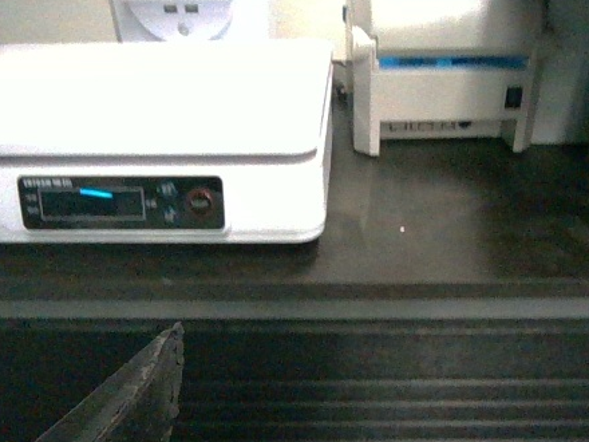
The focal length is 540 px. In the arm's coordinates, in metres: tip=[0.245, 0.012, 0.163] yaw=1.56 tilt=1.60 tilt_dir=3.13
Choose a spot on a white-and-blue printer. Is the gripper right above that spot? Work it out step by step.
White-and-blue printer: at (445, 55)
Where the gripper would land: below the picture
Error right in the picture ≈ 0.072 m
Error up in the picture ≈ 0.416 m
Picture right, in the arm's axes = (cos(yaw), sin(yaw)) = (cos(1.56), sin(1.56)) = (0.011, 1.000)
Picture up, in the arm's axes = (-sin(yaw), cos(yaw)) = (-1.000, 0.011)
Move = error right * picture right + error up * picture up = 0.072 * (0.011, 1.000) + 0.416 * (-1.000, 0.011) = (-0.415, 0.077) m
New position = tip + move = (0.245, 0.012) + (-0.415, 0.077) = (-0.170, 0.089) m
Distance to move = sqrt((-0.415)^2 + 0.077^2) = 0.422 m
Lined up (within 0.02 m)? 0.422 >= 0.02, so no
